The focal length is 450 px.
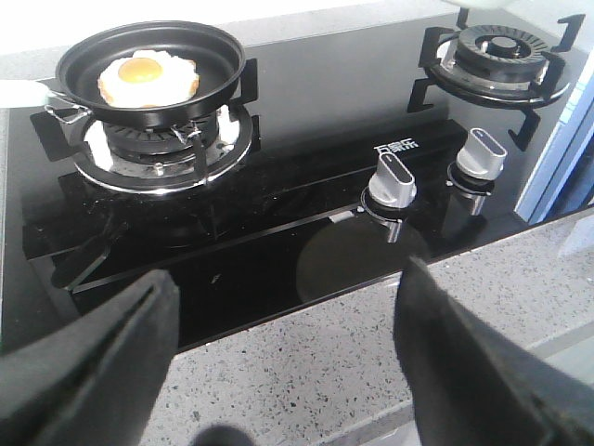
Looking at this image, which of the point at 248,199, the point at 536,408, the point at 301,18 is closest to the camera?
the point at 536,408

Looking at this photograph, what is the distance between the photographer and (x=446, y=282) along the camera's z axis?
349 millimetres

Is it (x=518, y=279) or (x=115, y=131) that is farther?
(x=115, y=131)

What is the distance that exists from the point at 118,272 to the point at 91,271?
0.067ft

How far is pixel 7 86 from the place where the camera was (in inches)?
13.04

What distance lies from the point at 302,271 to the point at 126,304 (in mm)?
267

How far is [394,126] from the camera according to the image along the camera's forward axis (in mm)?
493

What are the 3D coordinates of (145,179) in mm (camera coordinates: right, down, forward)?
(-137, -20, 409)

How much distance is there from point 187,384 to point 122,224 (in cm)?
15.7

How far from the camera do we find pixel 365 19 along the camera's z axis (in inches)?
28.63

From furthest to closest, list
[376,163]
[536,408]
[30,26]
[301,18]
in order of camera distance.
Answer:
1. [301,18]
2. [30,26]
3. [376,163]
4. [536,408]

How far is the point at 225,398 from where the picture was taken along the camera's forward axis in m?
0.284

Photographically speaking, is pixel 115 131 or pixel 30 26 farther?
pixel 30 26

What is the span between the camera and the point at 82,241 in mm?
370

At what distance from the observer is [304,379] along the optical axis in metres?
0.294

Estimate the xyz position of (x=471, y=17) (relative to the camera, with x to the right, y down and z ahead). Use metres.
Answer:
(0.277, -0.296, 0.735)

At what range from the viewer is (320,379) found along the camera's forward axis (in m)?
0.294

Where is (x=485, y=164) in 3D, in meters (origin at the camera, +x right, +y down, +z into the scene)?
(0.171, -0.034, 0.415)

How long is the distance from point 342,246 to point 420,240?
6.6 cm

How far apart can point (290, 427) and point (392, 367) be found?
0.077m

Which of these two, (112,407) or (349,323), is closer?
(112,407)

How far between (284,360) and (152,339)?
0.222 metres

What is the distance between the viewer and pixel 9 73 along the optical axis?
0.563 metres
